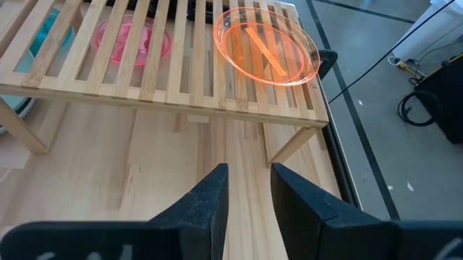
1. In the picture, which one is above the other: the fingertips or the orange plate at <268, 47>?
The orange plate at <268, 47>.
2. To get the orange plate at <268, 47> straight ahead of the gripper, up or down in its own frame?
up
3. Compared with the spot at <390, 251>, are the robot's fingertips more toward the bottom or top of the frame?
Top.
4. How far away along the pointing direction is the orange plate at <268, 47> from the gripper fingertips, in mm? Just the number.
250
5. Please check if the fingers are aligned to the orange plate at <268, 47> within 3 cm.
No.
